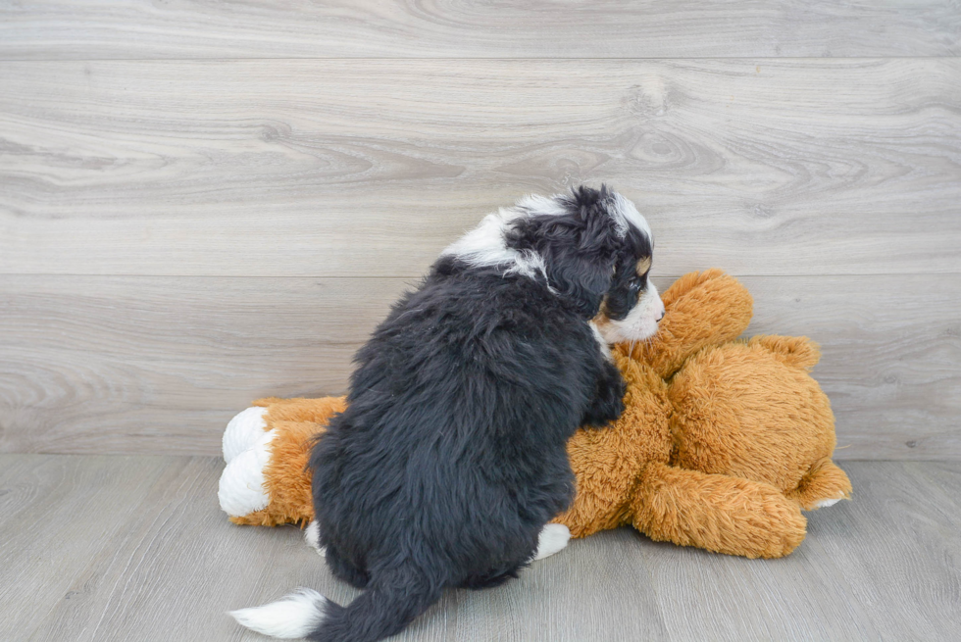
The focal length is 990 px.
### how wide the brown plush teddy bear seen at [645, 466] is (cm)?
18.6

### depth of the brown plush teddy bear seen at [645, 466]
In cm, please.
77.6

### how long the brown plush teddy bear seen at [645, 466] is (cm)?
48.0

